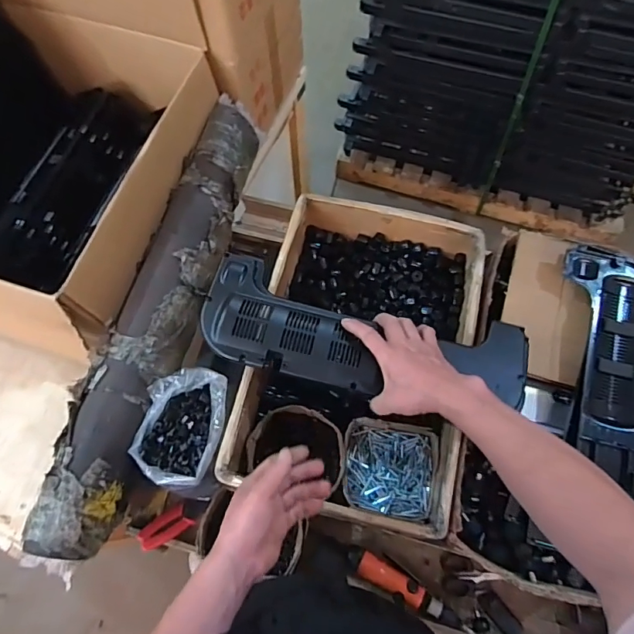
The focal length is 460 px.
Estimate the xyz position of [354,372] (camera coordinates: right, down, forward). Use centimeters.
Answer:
(5.3, 7.8, 65.1)

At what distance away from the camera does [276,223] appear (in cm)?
112.8

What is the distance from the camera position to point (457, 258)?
2.957 feet

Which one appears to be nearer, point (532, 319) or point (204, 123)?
point (532, 319)

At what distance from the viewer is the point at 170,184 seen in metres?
0.864

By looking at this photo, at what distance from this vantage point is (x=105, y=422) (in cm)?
70.4

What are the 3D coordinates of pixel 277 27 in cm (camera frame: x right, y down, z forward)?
(-8.6, -63.6, 101.1)

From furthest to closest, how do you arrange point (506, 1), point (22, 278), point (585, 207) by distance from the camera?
point (585, 207) → point (506, 1) → point (22, 278)

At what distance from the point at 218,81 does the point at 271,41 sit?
189 millimetres

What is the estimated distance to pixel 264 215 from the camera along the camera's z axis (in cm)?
112.6

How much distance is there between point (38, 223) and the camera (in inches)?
35.43

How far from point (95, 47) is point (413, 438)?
1032 millimetres

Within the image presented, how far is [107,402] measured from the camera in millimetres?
713

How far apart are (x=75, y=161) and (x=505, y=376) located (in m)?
0.919

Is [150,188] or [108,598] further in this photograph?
[108,598]

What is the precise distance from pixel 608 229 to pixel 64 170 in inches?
71.68

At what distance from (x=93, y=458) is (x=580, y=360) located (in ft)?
2.599

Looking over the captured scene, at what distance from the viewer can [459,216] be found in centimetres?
187.3

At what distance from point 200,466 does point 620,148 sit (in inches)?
75.16

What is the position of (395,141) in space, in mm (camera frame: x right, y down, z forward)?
(308, -691, 1809)

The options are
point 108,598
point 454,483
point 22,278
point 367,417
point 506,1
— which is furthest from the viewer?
point 108,598

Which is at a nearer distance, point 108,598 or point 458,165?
point 108,598

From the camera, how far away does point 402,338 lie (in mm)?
645
